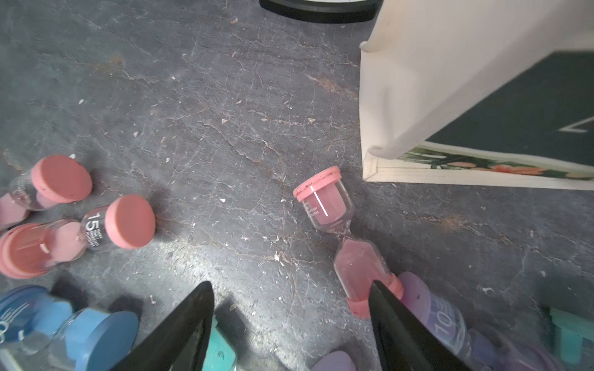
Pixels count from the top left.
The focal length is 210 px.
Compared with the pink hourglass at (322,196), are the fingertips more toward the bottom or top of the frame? Bottom.
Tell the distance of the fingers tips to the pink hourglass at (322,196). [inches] About 3.0 in.
